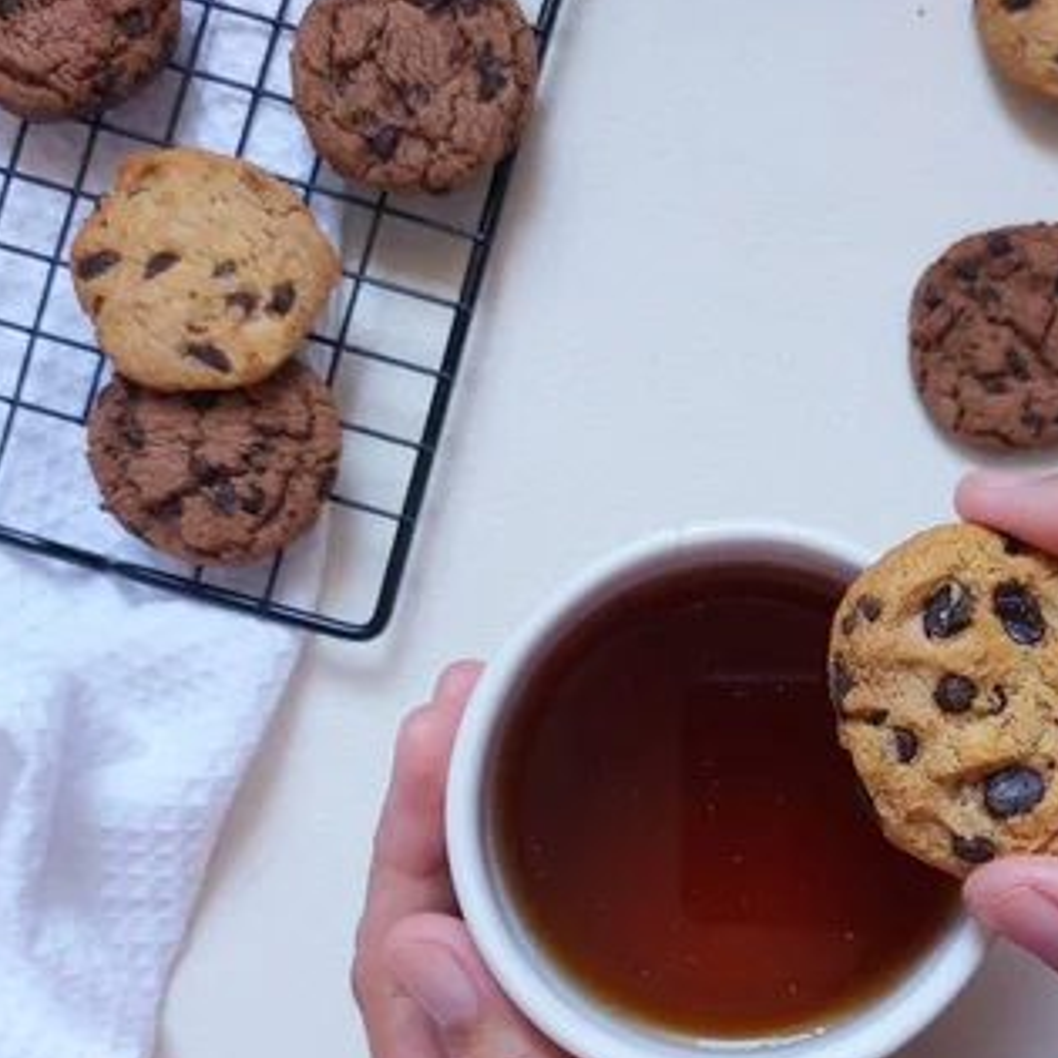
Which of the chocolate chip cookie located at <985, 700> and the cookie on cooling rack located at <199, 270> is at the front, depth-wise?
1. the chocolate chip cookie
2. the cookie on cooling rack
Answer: 1.
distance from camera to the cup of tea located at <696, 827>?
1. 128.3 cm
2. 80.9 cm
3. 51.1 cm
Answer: 3.
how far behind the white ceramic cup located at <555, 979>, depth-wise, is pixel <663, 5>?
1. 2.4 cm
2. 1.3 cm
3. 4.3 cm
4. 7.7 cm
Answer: 4.
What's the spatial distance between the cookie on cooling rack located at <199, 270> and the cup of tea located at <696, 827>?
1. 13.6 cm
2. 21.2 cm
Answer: 1.
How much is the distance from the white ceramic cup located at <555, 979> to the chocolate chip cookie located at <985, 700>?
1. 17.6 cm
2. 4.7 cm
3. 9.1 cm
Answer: 3.
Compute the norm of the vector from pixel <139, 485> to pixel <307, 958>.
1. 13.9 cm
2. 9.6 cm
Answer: 2.
